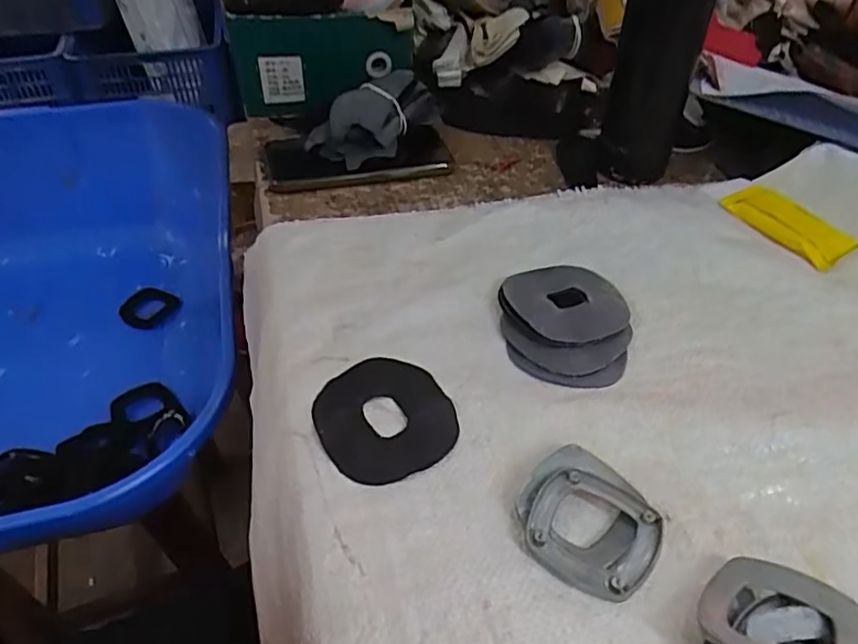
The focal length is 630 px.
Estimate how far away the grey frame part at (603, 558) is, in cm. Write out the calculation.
Edges: (529, 478), (649, 574)
Physical size: about 7.8 cm
Size in the image = sqrt((649 - 529)^2 + (574 - 478)^2) = 154 px
Distance = focal length * physical size / size in the image = 630 * 7.8 / 154 = 31.9 cm
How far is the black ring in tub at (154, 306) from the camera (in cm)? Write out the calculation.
Edges: (118, 308), (179, 308)
Physical size: about 7.6 cm
Size in the image = 179 - 118 = 61 px
Distance = focal length * physical size / size in the image = 630 * 7.6 / 61 = 78.5 cm
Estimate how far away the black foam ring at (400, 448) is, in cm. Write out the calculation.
Edges: (326, 454), (440, 386)
Physical size: about 7.7 cm
Size in the image = sqrt((440 - 326)^2 + (454 - 386)^2) = 133 px
Distance = focal length * physical size / size in the image = 630 * 7.7 / 133 = 36.5 cm
